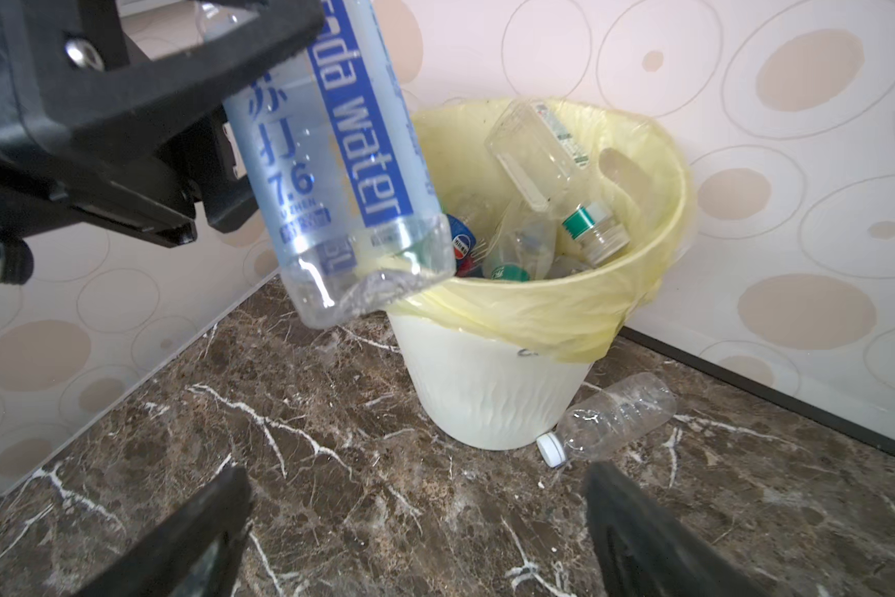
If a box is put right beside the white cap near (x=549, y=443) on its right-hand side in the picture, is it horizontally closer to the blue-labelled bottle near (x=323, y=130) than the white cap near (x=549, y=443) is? No
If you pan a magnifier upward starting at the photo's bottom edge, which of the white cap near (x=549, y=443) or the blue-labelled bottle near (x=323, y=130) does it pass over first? The white cap
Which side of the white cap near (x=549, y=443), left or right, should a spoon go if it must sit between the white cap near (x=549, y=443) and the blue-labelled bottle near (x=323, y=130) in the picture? Left
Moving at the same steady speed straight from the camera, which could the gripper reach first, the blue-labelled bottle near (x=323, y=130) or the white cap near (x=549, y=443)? The blue-labelled bottle
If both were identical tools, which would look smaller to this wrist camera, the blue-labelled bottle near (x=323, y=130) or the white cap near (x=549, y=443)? The white cap
